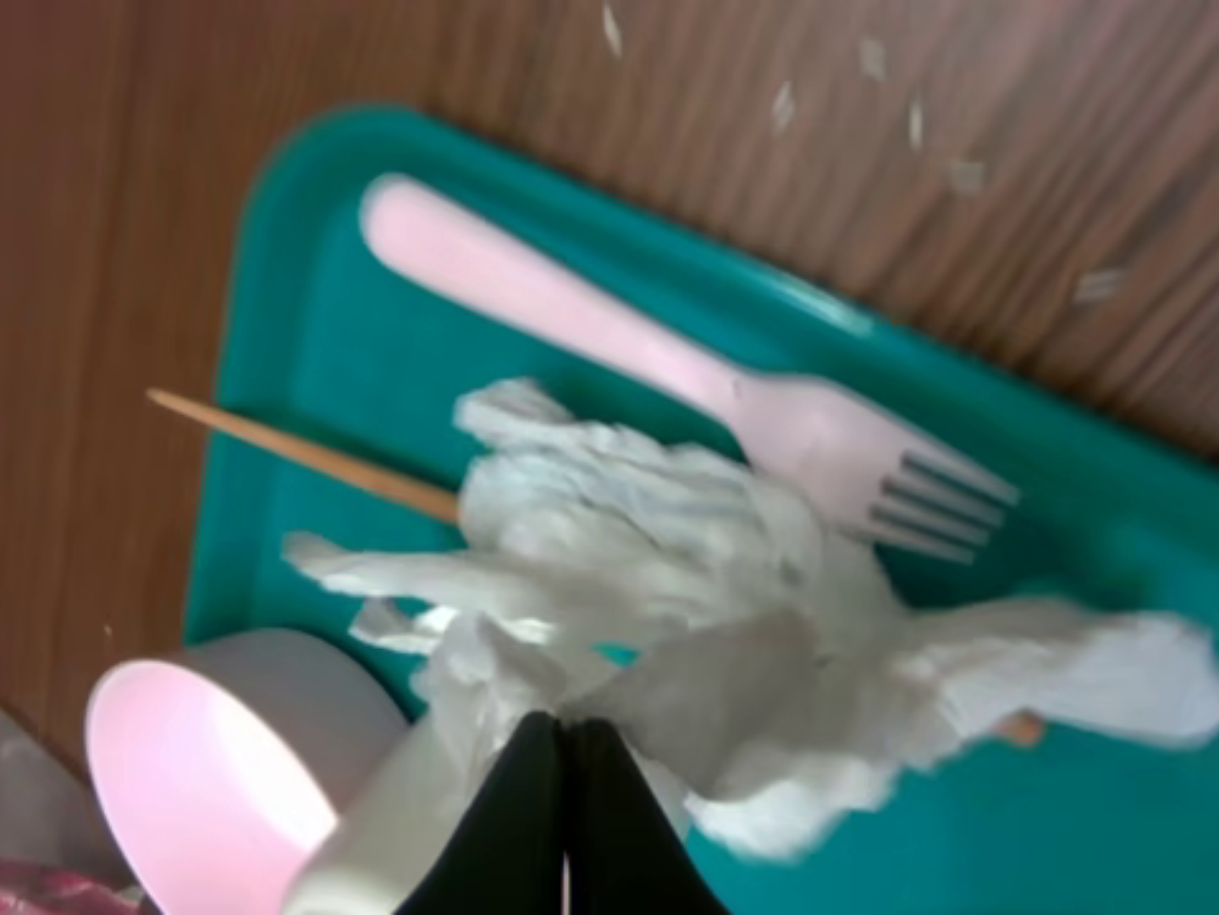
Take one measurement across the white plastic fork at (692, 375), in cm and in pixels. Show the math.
Actual size ≈ 15.8 cm
Edge pixels: (366, 193), (987, 539)
Size in the image = √((987 − 366)² + (539 − 193)²) = 711 px
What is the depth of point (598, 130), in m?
0.179
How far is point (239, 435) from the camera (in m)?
0.228
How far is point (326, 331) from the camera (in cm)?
22.8
